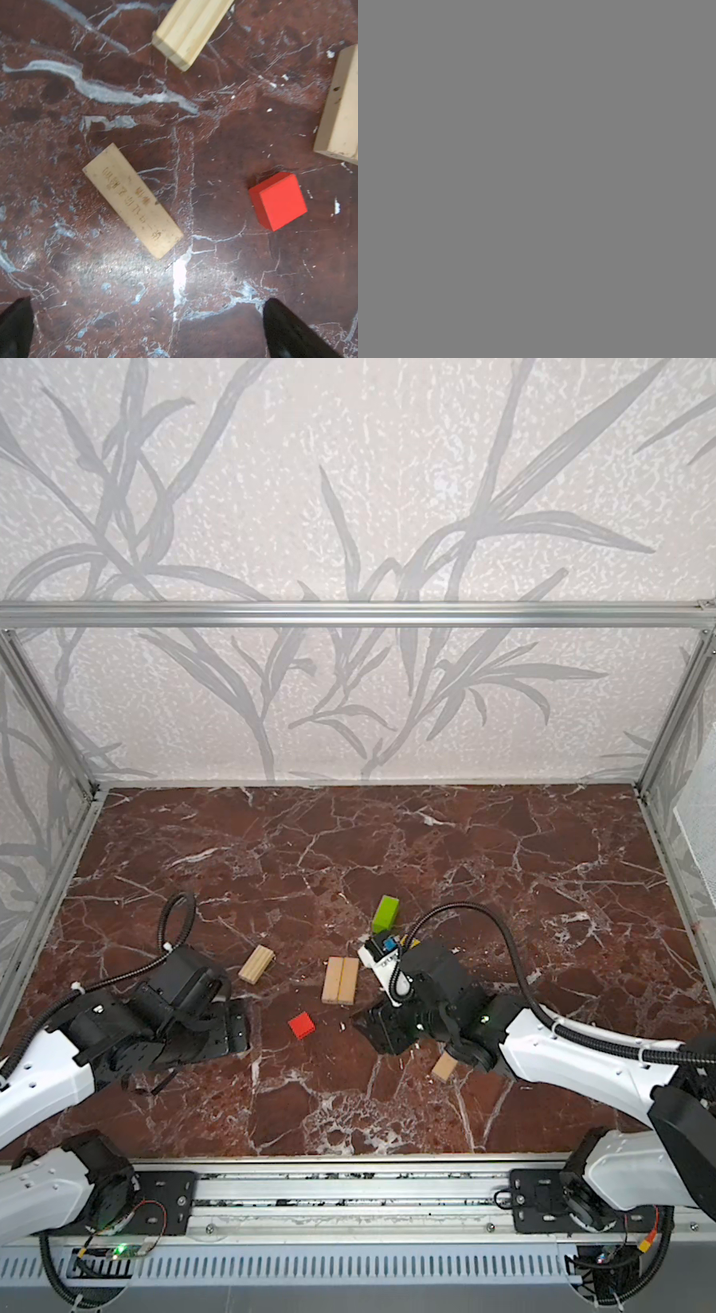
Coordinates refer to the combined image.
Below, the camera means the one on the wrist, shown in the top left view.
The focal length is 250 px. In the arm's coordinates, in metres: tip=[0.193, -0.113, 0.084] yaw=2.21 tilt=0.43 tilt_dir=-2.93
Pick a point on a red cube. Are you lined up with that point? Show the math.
Red cube: at (277, 202)
Spot straight below the gripper: (126, 242)
Error right in the picture ~ 0.107 m
Error up in the picture ~ 0.026 m
Picture right, in the arm's axes = (cos(yaw), sin(yaw)) = (cos(2.21), sin(2.21)) = (-0.597, 0.803)
Picture up, in the arm's axes = (-sin(yaw), cos(yaw)) = (-0.803, -0.597)
Move = error right * picture right + error up * picture up = 0.107 * (-0.597, 0.803) + 0.026 * (-0.803, -0.597) = (-0.085, 0.070) m
Goal = tip + move = (0.193, -0.113) + (-0.085, 0.070) = (0.108, -0.043) m
Distance to move = sqrt((-0.085)**2 + 0.070**2) = 0.110 m
Lined up (within 0.02 m)? 0.110 >= 0.02, so no
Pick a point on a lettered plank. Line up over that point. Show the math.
Lettered plank: at (132, 202)
Spot straight below the gripper: (126, 242)
Error right in the picture ~ 0.003 m
Error up in the picture ~ 0.030 m
Picture right, in the arm's axes = (cos(yaw), sin(yaw)) = (cos(2.21), sin(2.21)) = (-0.597, 0.803)
Picture up, in the arm's axes = (-sin(yaw), cos(yaw)) = (-0.803, -0.597)
Move = error right * picture right + error up * picture up = 0.003 * (-0.597, 0.803) + 0.030 * (-0.803, -0.597) = (-0.026, -0.016) m
Goal = tip + move = (0.193, -0.113) + (-0.026, -0.016) = (0.167, -0.129) m
Distance to move = sqrt((-0.026)**2 + (-0.016)**2) = 0.031 m
Lined up to begin with (within 0.02 m)? 0.031 >= 0.02, so no
